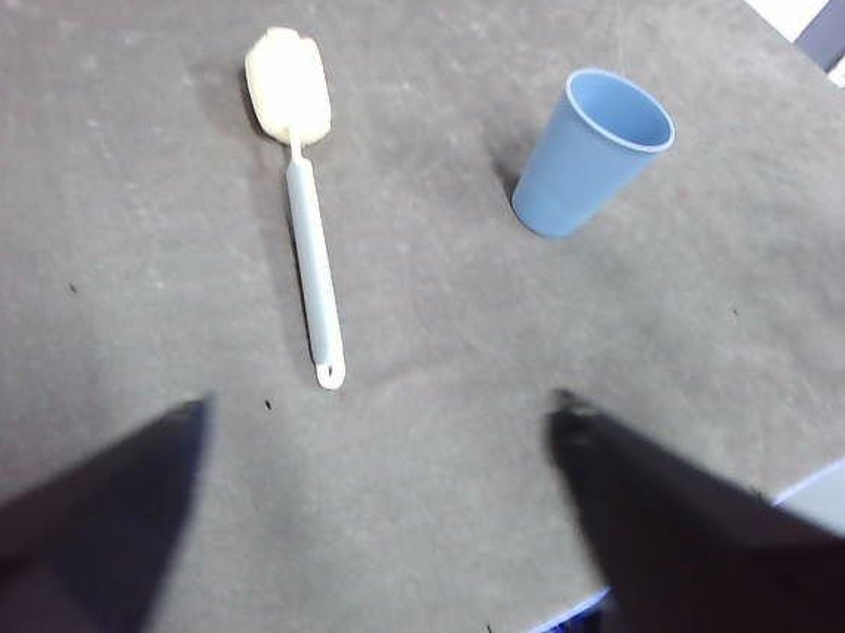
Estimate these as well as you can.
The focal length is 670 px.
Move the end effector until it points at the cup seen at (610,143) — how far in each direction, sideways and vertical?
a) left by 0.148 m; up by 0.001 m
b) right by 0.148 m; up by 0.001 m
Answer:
b)
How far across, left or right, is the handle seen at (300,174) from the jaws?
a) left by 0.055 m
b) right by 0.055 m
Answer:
a)
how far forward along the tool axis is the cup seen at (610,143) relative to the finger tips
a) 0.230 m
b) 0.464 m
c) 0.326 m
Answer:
c)
